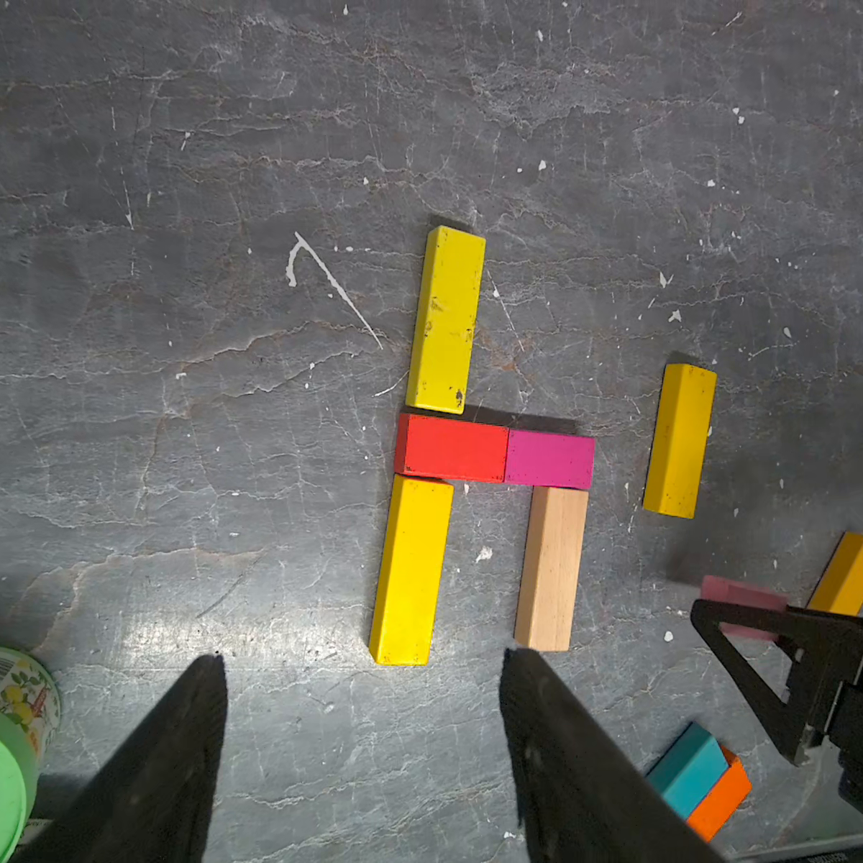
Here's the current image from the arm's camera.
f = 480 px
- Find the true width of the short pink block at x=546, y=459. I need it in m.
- 0.028 m.
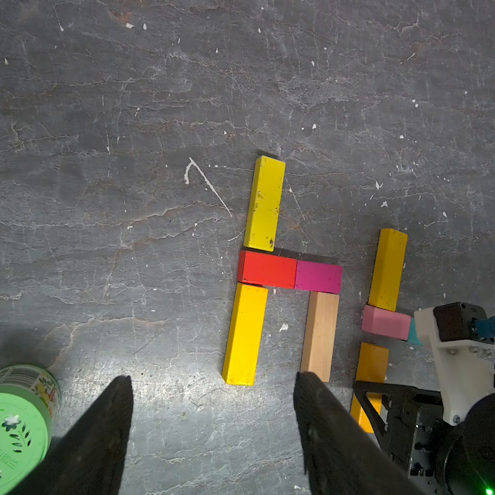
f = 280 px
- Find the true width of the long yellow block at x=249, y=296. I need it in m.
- 0.032 m.
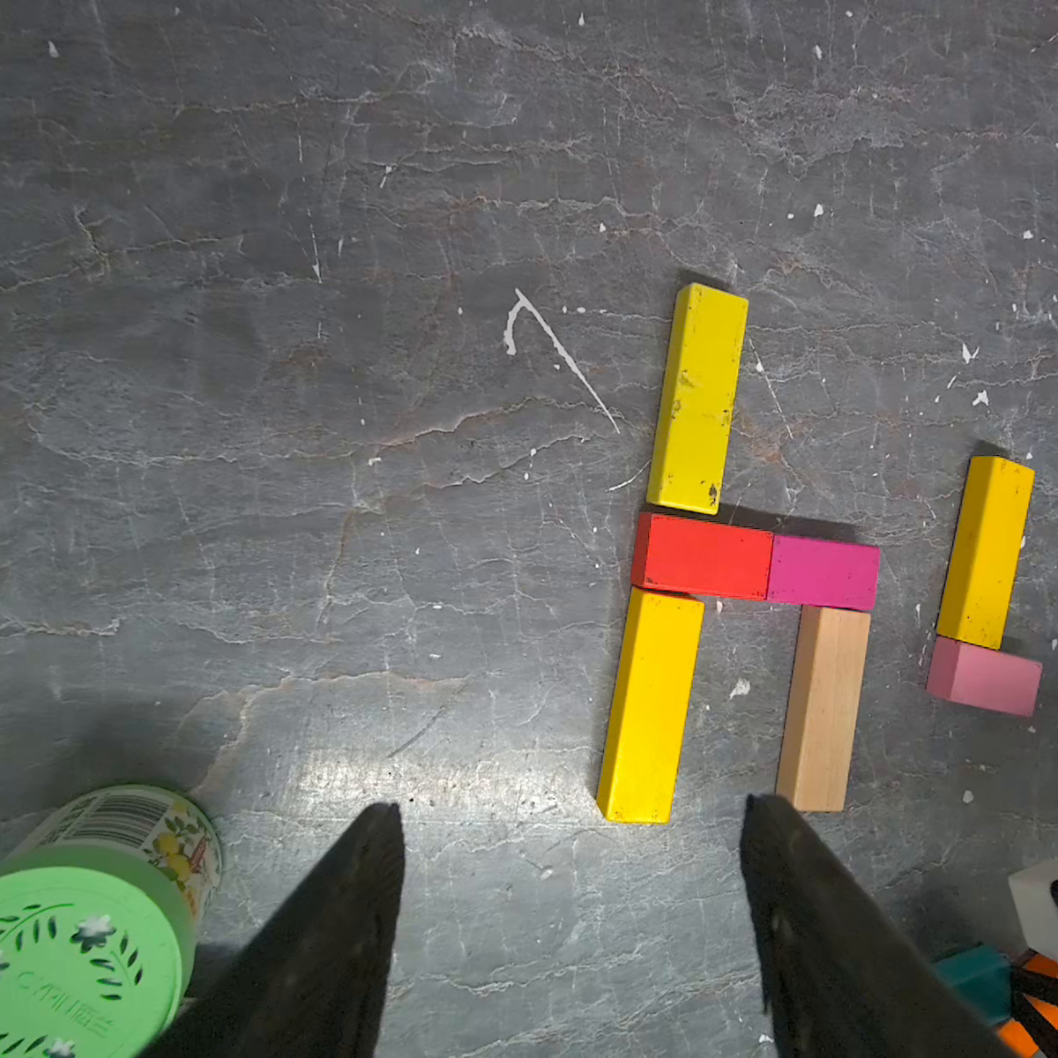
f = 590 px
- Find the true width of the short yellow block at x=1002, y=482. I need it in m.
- 0.034 m.
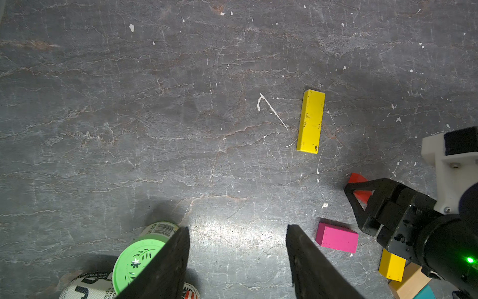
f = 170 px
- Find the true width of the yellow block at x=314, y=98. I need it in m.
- 0.031 m.
